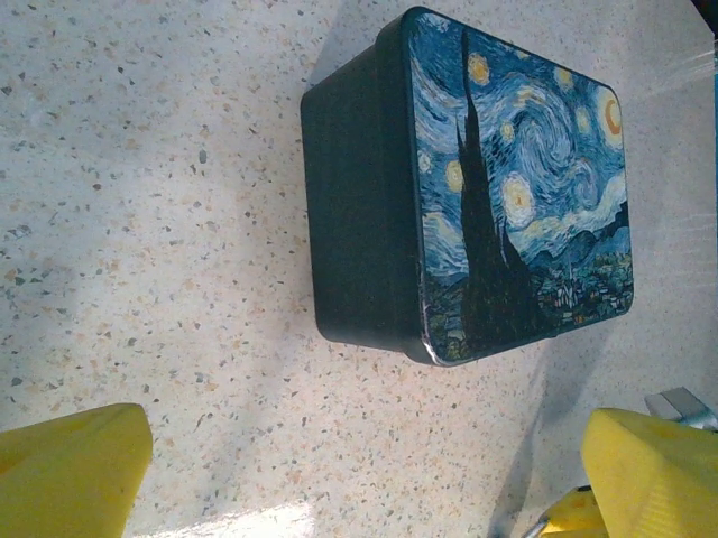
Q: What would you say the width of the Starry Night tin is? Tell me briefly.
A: 126 mm
